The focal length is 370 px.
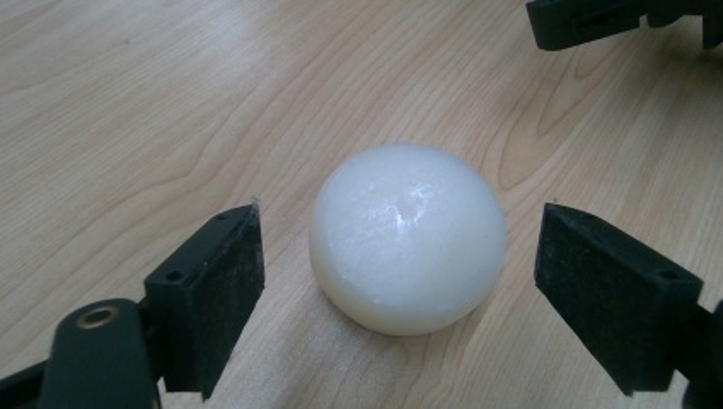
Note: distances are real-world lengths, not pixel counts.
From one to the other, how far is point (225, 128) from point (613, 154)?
185 millimetres

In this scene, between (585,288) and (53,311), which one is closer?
(585,288)

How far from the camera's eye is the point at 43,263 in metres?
0.146

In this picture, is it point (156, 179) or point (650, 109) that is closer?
point (156, 179)

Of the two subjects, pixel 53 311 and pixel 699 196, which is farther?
pixel 699 196

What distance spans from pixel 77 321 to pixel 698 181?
0.751 ft

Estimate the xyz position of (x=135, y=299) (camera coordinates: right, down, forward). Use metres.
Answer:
(-0.086, 0.036, 0.140)

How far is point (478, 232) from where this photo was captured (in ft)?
0.379

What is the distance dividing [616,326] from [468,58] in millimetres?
169

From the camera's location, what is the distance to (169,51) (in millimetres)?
203

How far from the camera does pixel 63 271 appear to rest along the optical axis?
0.145 metres

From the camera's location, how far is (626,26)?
14.9cm

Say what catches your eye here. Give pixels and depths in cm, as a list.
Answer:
- white ball [408,234]: 11.3 cm

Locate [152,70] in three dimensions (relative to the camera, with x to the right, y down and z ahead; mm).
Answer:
(-112, -72, 197)

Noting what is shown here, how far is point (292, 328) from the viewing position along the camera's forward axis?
136mm

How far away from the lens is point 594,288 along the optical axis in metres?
0.076

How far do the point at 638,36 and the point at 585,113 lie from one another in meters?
0.075

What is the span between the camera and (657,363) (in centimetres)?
6.5
